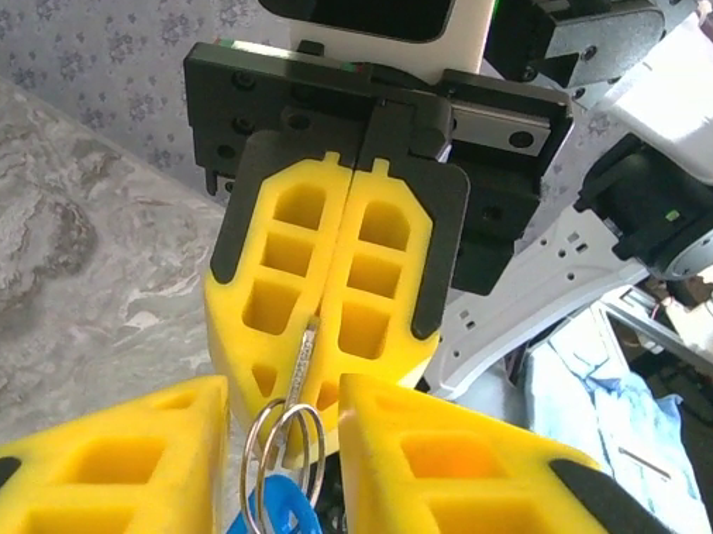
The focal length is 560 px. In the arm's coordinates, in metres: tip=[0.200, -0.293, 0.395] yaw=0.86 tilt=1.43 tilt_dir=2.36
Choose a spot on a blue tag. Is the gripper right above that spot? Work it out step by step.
Blue tag: at (289, 512)
Going straight down, the gripper lands at: (260, 433)
Error right in the image: about 0.012 m
Error up in the image: about -0.006 m
Image right, in the arm's axes = (cos(yaw), sin(yaw)) = (cos(0.86), sin(0.86)) = (0.652, 0.758)
Image up, in the arm's axes = (-sin(yaw), cos(yaw)) = (-0.758, 0.652)
Move = error right * image right + error up * image up = 0.012 * (0.652, 0.758) + (-0.006) * (-0.758, 0.652) = (0.012, 0.005) m
Goal = tip + move = (0.200, -0.293) + (0.012, 0.005) = (0.212, -0.288) m
Distance to move = sqrt(0.012^2 + 0.005^2) = 0.013 m
Lined up (within 0.02 m)? 0.013 < 0.02, so yes
